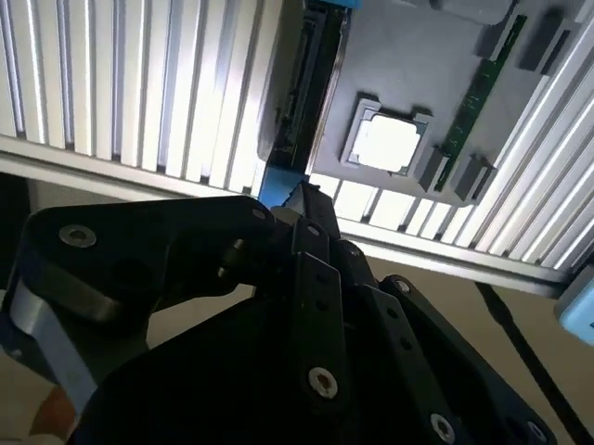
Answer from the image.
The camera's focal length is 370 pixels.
Q1. I want to know how far the surface at (290,87) is from the camera. Report lengths in centimetres. Leave out the unit.
A1. 15

Q2. In this image, which is closer: the surface at (467,229) or the surface at (269,25)?
A2. surface at (269,25)

Q3. Give me the depth of the surface at (430,225). Report lengths in centimetres. Leave out the unit.
A3. 37

Q4. How far is the surface at (349,171) from me, looking through this camera? Report lengths in centimetres. Leave out the unit.
A4. 33

Q5. So how far away from us is the surface at (303,80) in this picture? Report lengths in centimetres. Leave out the unit.
A5. 15

Q6. What's the z-distance of the surface at (433,222) from the camera? Report lengths in centimetres. Leave out the unit.
A6. 36

